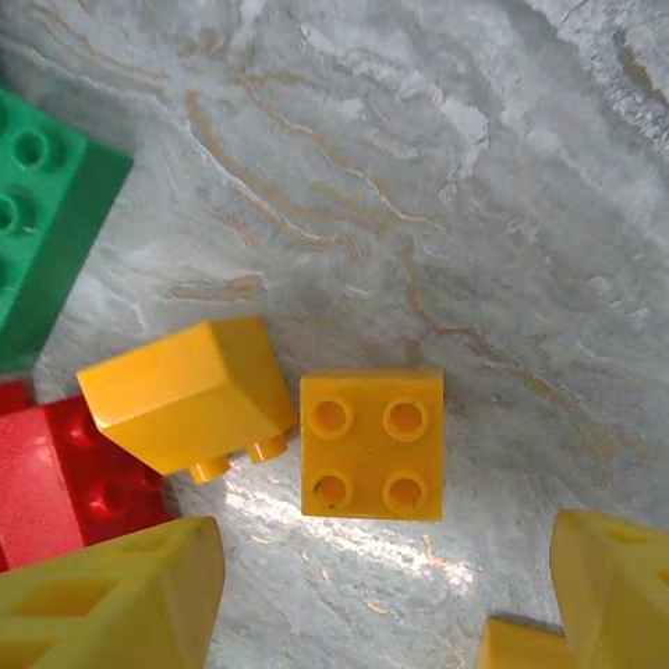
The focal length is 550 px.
Input: Which side of the fingers is the green brick at 24,188 on, and how far over? I need it in centimeters.
Output: 8.2 cm to the left
Input: Distance from the jaw tips to the small orange-yellow plastic lego brick at 371,421 along the approach axis? I need it in centimeters.
Output: 2.8 cm
Input: I need to point straight at the small orange-yellow plastic lego brick at 371,421. How much left/right, how much up/down? I need it in centimeters.
Output: 0.3 cm to the left, 0.6 cm up
Input: The green brick at 24,188: still ahead of the fingertips after they advance 2 cm in the direction they face?
Output: yes
Input: gripper cam: up or down to line up with the green brick at 24,188?
Output: up
